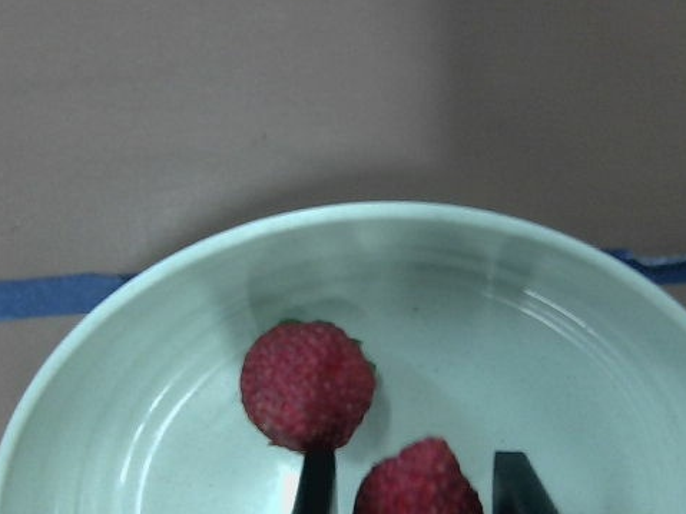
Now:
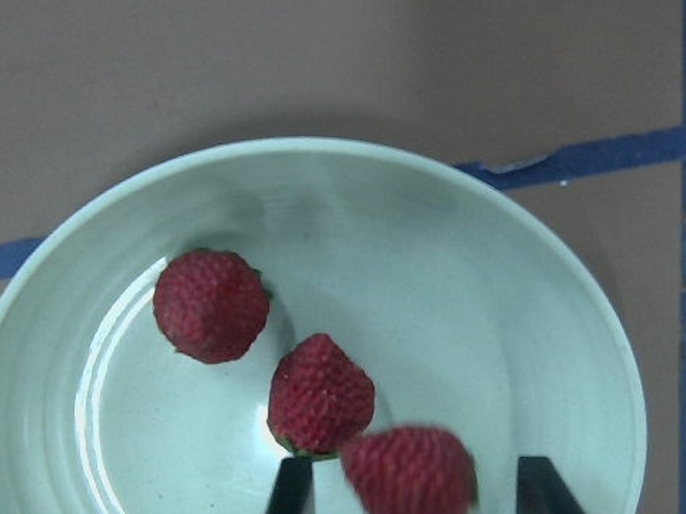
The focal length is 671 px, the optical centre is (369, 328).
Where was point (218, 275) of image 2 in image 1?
[316, 352]
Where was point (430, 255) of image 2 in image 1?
[559, 351]
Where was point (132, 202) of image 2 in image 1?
[228, 254]
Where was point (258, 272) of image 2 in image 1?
[358, 342]
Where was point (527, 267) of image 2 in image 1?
[676, 381]
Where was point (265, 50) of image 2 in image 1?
[401, 93]
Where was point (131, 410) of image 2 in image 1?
[180, 482]
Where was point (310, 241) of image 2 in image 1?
[420, 318]
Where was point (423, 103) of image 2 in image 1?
[573, 175]
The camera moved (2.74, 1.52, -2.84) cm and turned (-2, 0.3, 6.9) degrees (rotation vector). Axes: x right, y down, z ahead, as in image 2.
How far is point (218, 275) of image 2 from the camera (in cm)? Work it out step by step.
In image 1: (316, 352)
Lens distortion: small
Without the rotation = (316, 352) rotated by (2, -0.3, -6.9) degrees = (314, 335)
Parallax in x = 314 - 218 = 96 px
Pixels from centre = 314 - 369 = -55 px
Depth = (focal length * move right - pixels from centre * move ahead) / parallax = (671 * 2.74 - (-55) * (-2.84)) / 96 = (1838.54 - 156.2) / 96 = 1682.34 / 96 = 17.5 cm
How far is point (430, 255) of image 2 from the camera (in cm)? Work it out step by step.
In image 1: (559, 351)
Lens distortion: small
Without the rotation = (559, 351) rotated by (2, -0.3, -6.9) degrees = (555, 305)
Parallax in x = 555 - 430 = 125 px
Pixels from centre = 555 - 369 = 186 px
Depth = (focal length * move right - pixels from centre * move ahead) / parallax = (671 * 2.74 - 186 * (-2.84)) / 125 = (1838.54 - (-528.24)) / 125 = 2366.78 / 125 = 18.9 cm
